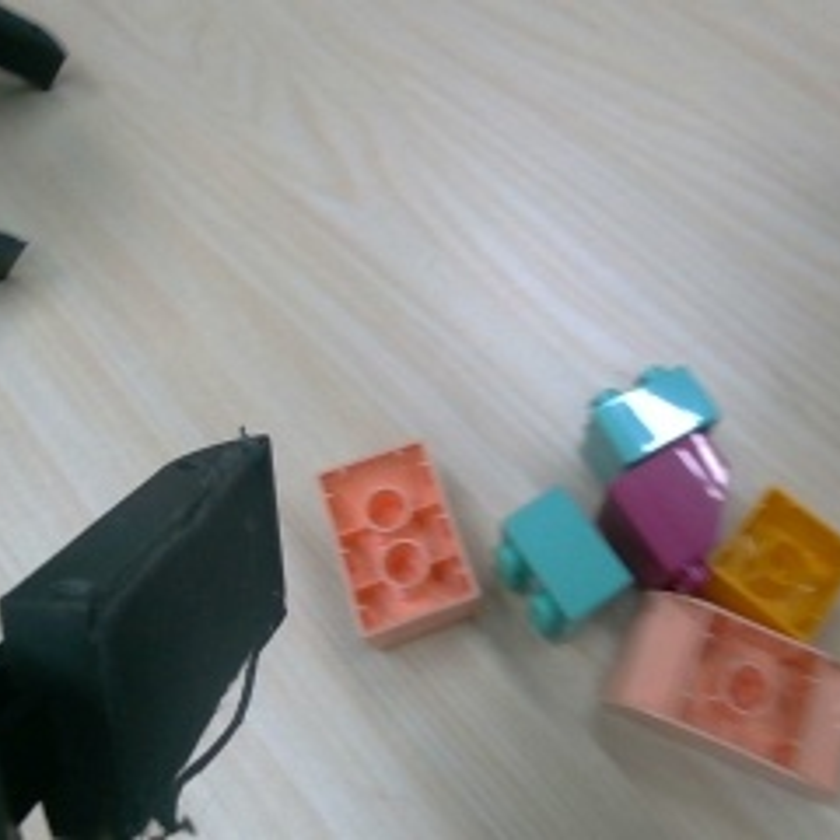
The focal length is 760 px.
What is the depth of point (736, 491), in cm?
23.6
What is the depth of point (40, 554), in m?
0.22
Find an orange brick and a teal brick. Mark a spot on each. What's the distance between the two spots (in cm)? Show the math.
Orange brick: at (400, 540), depth ≈ 20.3 cm
Teal brick: at (565, 558), depth ≈ 19.3 cm
Difference in the image plane ≈ 4.4 cm
Depth difference = 20.3 - 19.3 = 1.0 cm
Distance = √(difference in the image plane² + depth difference²) = √(4.4² + 1.0²) = 4.5 cm
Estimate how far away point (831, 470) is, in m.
0.24
